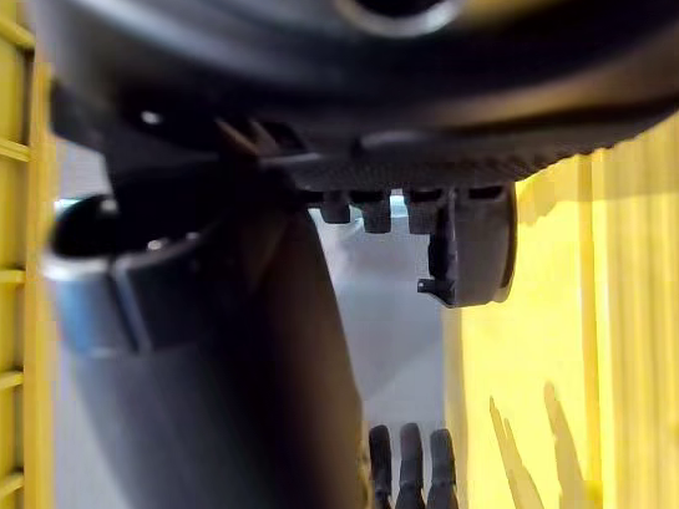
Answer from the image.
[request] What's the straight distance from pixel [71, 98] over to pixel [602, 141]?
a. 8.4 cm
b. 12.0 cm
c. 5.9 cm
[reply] a
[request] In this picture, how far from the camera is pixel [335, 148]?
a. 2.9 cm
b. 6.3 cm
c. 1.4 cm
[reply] b
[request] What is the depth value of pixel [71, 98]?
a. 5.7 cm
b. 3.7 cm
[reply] a
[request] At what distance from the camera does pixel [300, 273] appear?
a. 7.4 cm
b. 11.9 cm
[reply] a
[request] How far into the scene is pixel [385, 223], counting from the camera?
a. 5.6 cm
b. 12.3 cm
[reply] b
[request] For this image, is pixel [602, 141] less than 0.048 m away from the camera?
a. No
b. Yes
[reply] a
